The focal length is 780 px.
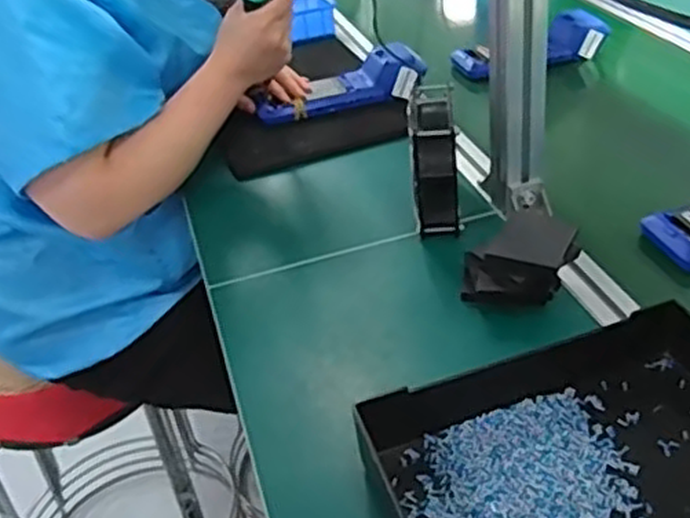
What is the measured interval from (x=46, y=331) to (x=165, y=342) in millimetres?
132

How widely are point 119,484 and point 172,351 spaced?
25.31 inches

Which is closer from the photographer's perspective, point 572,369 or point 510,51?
point 572,369

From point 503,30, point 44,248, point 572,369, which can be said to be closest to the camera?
point 572,369

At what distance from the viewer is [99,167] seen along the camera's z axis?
0.800 m

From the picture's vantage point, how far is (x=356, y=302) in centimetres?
70.8

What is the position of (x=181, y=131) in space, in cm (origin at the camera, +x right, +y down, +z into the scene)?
(-16.9, -13.4, 83.7)

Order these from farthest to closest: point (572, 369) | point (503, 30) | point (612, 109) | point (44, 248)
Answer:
point (612, 109), point (44, 248), point (503, 30), point (572, 369)

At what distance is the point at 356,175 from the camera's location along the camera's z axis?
91.4cm

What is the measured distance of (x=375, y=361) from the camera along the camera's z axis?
0.640 metres

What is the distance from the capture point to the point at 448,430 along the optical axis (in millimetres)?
549

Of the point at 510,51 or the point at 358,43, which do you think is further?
the point at 358,43

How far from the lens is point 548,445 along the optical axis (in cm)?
52.6

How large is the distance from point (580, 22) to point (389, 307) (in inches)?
24.69

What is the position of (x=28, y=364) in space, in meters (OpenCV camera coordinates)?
(-0.364, 0.121, 0.955)

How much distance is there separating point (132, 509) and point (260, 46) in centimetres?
94.5

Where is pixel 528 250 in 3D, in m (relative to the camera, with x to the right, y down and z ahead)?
(0.154, -0.008, 0.644)

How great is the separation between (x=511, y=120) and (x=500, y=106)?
0.017 meters

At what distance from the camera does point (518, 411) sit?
1.819ft

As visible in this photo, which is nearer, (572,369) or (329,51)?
(572,369)

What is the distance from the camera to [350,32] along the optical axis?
1.267 meters

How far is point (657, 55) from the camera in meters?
1.603

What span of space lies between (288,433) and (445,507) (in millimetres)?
135
